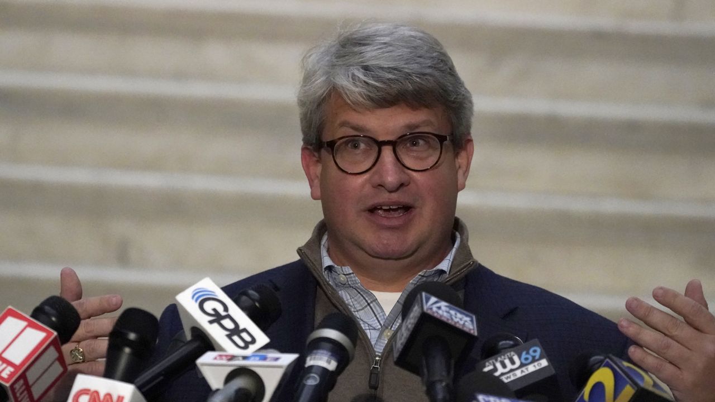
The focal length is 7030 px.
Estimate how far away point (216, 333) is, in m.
6.923
